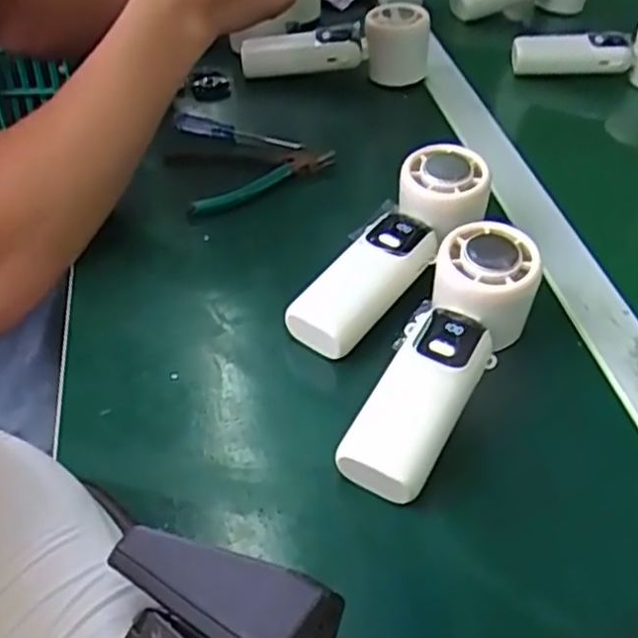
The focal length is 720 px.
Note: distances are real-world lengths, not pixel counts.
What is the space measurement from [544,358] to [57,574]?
284 mm

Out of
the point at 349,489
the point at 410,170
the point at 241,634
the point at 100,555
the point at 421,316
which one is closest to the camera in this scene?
the point at 241,634

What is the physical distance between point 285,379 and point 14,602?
0.193 meters

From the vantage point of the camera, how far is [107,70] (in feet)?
1.385

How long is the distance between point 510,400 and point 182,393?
18.0 centimetres

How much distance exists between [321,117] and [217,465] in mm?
408

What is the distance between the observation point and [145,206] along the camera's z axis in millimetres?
490

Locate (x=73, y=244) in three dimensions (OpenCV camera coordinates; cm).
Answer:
(-15.2, -4.6, 44.8)

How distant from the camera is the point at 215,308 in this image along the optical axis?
43.2 cm

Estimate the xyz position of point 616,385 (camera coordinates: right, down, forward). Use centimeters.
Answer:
(16.5, 3.7, 40.1)

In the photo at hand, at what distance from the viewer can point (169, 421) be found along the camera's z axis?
37.6 cm

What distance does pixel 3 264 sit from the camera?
411 millimetres

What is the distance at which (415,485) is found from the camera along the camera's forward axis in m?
0.329

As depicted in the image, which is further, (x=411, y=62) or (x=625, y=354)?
(x=411, y=62)

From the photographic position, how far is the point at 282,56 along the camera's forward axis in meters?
0.608

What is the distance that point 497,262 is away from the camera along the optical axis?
38.4 cm

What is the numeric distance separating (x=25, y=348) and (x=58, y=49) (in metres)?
0.357

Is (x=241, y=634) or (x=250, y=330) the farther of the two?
(x=250, y=330)

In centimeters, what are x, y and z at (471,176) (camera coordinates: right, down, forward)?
(9.3, -8.7, 44.1)

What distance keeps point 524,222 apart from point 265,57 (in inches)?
10.44

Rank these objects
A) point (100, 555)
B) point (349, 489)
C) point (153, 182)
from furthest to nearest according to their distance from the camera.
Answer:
point (153, 182) → point (349, 489) → point (100, 555)

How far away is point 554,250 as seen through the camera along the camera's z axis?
0.483m

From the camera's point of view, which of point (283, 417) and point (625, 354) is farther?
point (625, 354)
